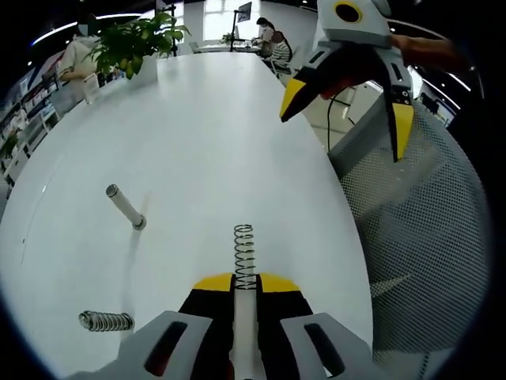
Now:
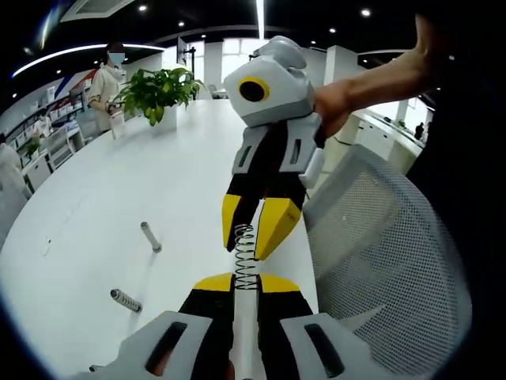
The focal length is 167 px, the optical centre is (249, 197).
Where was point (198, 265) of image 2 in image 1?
[205, 242]
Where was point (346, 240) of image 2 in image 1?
[383, 195]
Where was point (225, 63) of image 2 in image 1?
[207, 22]
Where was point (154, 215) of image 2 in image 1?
[132, 176]
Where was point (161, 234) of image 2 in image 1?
[144, 205]
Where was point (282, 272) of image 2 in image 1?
[324, 239]
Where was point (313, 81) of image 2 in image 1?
[302, 38]
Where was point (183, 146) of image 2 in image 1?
[166, 94]
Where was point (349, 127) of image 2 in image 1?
hidden
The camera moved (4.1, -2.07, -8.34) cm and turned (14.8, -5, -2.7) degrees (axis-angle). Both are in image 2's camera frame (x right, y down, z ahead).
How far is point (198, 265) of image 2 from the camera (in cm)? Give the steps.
Same point in image 1: (205, 242)
Lens distortion: too large to triangulate
Depth by eye ~ 22.0 cm
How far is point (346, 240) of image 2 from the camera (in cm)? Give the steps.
Same point in image 1: (383, 195)
Lens distortion: too large to triangulate
Depth by eye ~ 24.3 cm
